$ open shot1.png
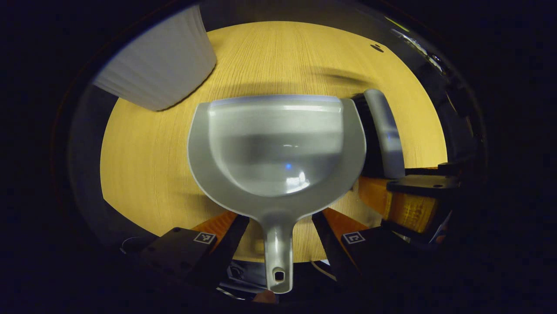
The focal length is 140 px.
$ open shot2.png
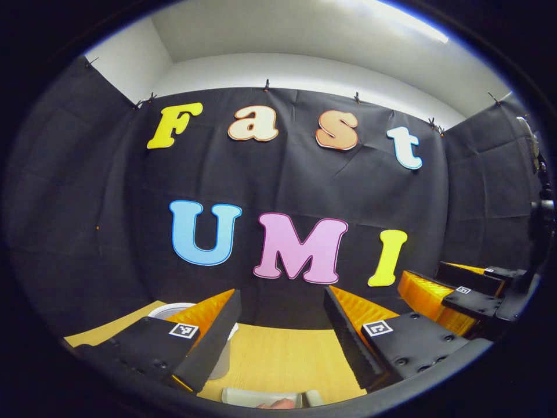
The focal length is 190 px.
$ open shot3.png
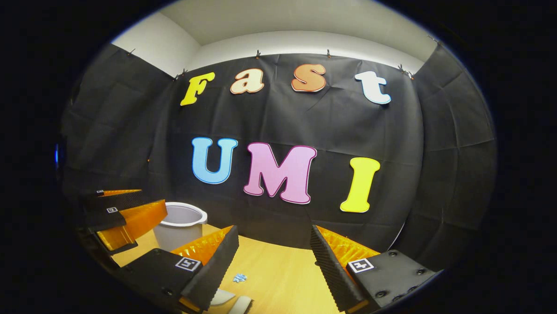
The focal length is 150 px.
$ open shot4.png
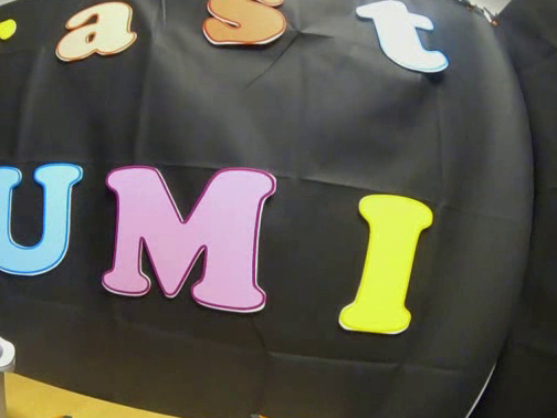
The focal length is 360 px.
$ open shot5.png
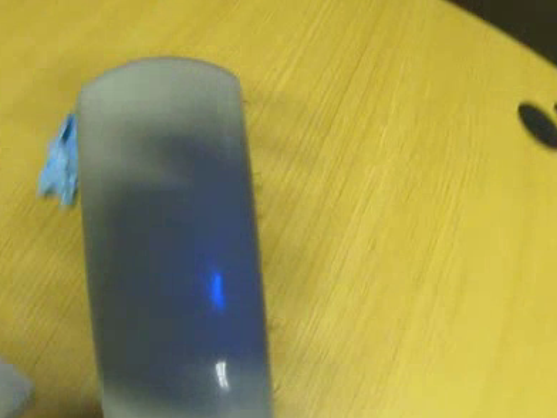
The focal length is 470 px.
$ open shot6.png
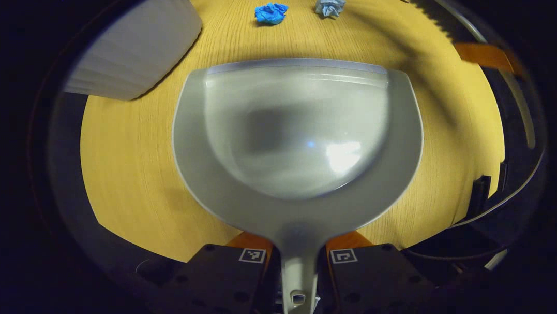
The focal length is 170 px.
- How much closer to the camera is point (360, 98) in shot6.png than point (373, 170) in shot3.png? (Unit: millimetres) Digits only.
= 437
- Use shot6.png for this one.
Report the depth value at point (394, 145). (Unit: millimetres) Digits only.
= 115
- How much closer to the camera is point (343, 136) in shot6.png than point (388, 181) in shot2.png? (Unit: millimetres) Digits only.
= 253
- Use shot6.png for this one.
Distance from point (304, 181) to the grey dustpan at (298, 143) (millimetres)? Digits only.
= 37
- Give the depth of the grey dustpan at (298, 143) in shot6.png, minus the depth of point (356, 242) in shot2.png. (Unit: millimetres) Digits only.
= -245
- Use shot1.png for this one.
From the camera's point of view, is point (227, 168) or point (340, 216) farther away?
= point (227, 168)
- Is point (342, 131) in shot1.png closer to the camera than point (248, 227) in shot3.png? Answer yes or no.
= yes
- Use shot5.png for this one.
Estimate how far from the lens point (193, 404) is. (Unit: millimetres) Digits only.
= 77
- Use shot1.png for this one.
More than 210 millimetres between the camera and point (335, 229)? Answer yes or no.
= no
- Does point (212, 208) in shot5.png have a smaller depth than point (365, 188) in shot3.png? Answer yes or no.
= yes
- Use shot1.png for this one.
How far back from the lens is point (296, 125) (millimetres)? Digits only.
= 134
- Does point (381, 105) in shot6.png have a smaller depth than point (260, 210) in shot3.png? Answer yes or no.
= yes
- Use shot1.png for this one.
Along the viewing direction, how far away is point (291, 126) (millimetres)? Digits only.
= 135
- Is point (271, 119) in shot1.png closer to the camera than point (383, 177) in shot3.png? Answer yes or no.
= yes
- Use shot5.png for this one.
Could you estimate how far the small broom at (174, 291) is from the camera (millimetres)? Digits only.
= 81
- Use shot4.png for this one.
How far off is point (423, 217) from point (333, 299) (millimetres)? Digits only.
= 243
